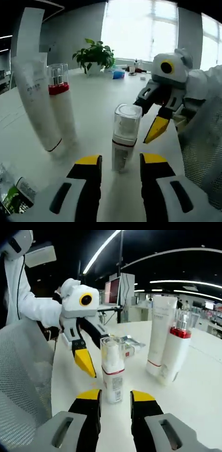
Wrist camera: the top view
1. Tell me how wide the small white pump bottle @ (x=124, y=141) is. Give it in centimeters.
About 3 centimeters
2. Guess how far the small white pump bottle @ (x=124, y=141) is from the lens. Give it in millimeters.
About 109 millimeters
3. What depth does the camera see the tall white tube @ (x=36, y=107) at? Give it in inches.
About 4 inches
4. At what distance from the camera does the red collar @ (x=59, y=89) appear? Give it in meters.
About 0.14 meters
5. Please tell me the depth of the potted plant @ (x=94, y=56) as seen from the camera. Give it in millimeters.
About 785 millimeters
